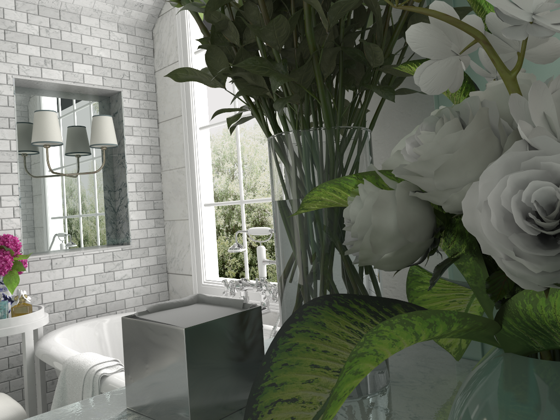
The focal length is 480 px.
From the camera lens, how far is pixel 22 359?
286cm

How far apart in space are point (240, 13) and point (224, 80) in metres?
0.08

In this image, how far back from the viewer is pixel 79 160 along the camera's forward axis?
11.0ft

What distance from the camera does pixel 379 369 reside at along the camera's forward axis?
21.8 inches

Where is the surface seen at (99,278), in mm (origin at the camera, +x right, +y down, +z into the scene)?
(-1197, 588, 3219)

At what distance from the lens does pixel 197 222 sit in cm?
328

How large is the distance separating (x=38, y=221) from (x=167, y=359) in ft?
9.91

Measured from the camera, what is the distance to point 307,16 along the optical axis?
18.9 inches

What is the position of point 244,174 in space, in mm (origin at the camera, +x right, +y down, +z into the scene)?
(-784, -343, 10771)

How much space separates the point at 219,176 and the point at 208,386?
434 inches

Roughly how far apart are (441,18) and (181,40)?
10.8 ft

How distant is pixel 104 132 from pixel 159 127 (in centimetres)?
48

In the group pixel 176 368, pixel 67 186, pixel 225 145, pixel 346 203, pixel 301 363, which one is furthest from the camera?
pixel 225 145

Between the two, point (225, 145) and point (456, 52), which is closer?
point (456, 52)

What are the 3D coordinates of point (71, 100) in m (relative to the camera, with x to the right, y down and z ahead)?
(-1.44, -0.62, 3.36)

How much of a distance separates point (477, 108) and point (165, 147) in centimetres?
335

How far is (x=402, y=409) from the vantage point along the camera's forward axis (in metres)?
0.51

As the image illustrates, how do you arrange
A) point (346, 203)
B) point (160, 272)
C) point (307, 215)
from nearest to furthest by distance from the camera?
point (346, 203) → point (307, 215) → point (160, 272)

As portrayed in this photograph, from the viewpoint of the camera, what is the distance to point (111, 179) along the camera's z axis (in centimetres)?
352

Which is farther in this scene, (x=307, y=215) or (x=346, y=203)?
(x=307, y=215)

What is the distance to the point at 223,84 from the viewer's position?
61 centimetres

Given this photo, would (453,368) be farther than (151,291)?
No

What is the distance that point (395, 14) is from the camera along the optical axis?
2.57 ft
